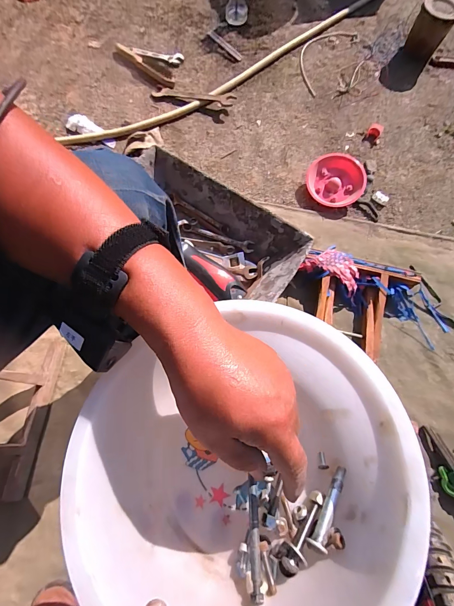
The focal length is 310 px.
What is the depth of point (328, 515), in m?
0.243
